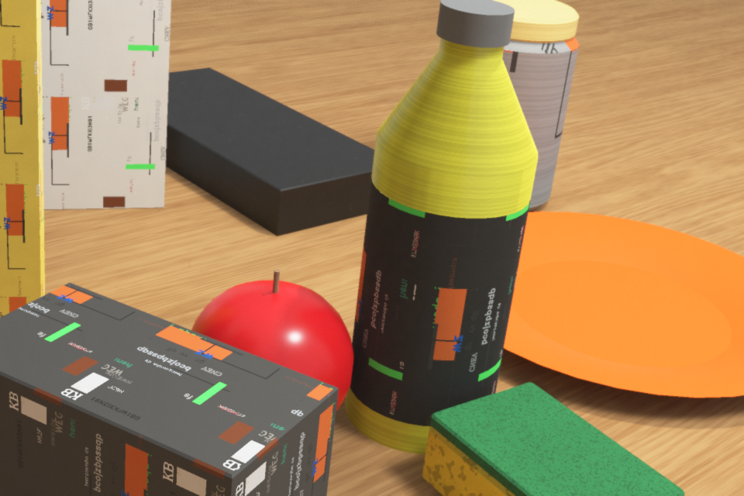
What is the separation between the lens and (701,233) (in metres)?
0.775

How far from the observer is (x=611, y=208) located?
2.619ft

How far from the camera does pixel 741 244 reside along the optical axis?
2.509 ft

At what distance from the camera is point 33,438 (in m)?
0.385

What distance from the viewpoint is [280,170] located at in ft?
2.330

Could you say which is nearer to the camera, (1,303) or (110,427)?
(110,427)

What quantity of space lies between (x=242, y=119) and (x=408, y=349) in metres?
0.349

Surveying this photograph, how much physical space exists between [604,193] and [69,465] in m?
0.532

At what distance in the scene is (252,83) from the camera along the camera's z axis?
0.972 m

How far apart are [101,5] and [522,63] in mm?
260

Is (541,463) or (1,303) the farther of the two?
(1,303)

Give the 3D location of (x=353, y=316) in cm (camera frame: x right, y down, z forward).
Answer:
(-1.0, 3.7, 61.4)

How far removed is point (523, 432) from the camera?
469mm

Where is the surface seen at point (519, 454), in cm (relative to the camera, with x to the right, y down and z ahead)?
(5.9, 8.3, 45.4)

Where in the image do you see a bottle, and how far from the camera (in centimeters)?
(442, 234), 45.9 centimeters

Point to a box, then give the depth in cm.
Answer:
(263,154), 73.2 cm

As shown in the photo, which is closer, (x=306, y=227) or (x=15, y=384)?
(x=15, y=384)

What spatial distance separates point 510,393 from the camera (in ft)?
1.625

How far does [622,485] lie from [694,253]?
0.986 feet
